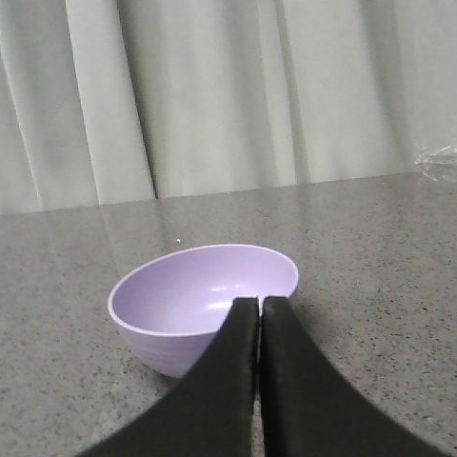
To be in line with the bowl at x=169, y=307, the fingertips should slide 70mm left.
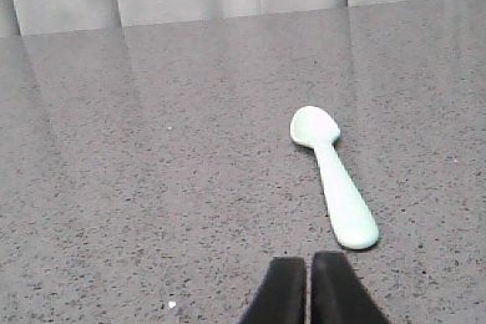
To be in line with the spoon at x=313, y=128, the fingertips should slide 12mm right.
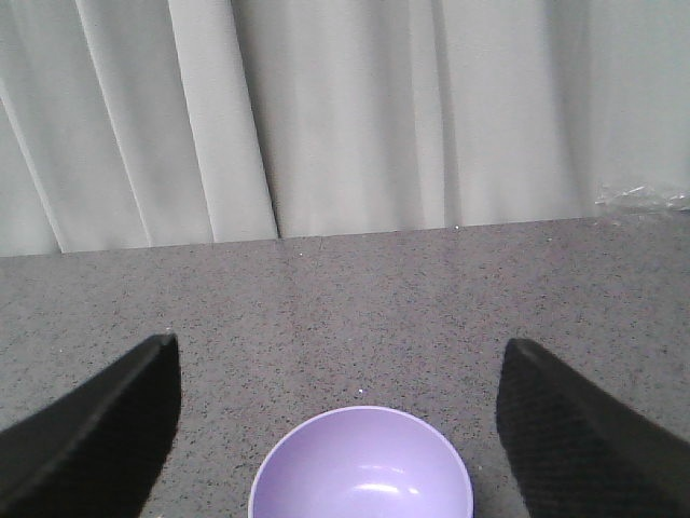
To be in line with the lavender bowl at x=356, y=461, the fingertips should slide 10mm right.
